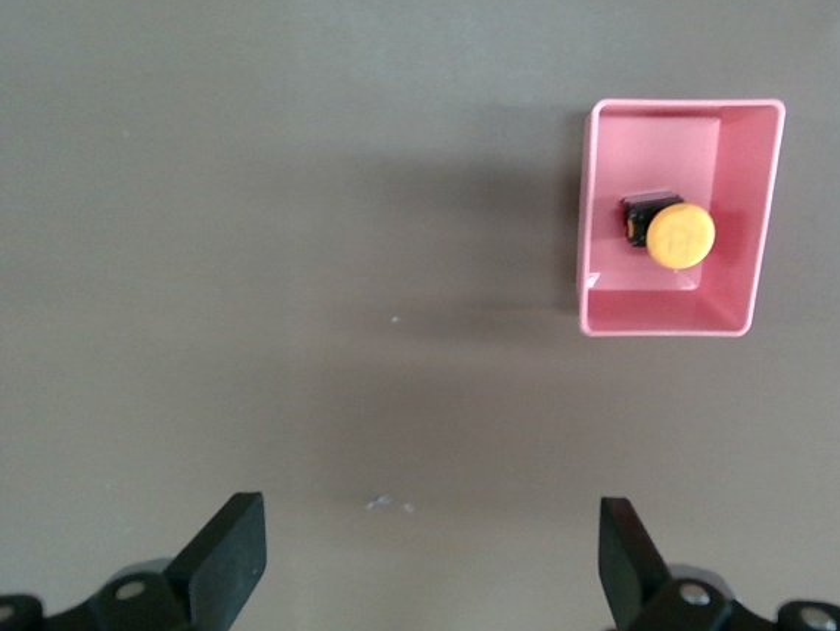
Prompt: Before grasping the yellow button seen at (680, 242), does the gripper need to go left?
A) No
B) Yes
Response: A) No

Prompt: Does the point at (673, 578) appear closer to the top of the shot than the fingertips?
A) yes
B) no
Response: B) no

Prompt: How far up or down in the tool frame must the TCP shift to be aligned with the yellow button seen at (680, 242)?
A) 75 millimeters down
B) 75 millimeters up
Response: B) 75 millimeters up

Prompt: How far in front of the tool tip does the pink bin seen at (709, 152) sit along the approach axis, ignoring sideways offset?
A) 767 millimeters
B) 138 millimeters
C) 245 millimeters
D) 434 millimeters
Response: C) 245 millimeters

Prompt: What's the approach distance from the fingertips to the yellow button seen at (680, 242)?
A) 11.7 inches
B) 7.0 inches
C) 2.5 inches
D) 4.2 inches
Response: B) 7.0 inches

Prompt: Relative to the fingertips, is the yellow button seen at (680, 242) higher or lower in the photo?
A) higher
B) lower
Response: A) higher

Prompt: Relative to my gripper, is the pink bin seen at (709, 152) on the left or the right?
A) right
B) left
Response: A) right

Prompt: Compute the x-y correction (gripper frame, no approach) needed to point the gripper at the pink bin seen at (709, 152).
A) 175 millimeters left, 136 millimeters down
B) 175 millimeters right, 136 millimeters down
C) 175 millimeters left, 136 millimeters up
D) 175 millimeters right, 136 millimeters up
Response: D) 175 millimeters right, 136 millimeters up

